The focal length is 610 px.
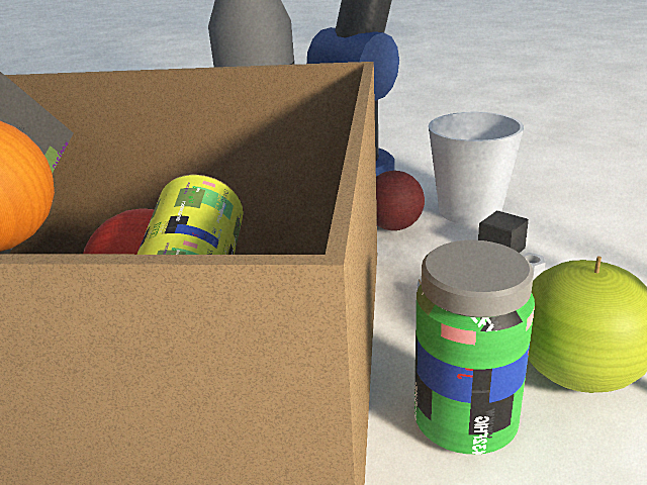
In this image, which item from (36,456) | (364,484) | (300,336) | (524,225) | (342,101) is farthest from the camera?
(524,225)

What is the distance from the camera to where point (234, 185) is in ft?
1.698

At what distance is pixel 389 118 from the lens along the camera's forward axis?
0.889 meters

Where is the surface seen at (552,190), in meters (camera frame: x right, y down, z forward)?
(0.241, -0.055, 0.641)

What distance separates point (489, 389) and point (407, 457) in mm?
67

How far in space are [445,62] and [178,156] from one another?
0.808m

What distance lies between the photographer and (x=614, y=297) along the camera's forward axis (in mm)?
343

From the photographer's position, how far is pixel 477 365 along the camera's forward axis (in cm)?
30.5

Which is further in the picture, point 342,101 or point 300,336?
point 342,101

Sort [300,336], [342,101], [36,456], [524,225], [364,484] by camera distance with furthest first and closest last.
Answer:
[524,225], [342,101], [364,484], [36,456], [300,336]

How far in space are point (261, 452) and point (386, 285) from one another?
267 mm

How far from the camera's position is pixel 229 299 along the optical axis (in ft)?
0.700

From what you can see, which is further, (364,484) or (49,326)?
(364,484)

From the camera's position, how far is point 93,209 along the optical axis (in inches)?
21.41

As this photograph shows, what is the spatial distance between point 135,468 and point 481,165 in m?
0.396

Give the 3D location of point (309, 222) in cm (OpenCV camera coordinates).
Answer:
(-1.2, -1.7, 52.7)

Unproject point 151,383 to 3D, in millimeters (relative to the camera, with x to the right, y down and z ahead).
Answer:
(-67, 55, 237)

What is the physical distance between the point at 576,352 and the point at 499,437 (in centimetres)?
6.5

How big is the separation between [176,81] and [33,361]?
11.69 inches

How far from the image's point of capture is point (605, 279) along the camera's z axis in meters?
0.352

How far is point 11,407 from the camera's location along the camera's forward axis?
0.252 metres

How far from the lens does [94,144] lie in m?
0.513
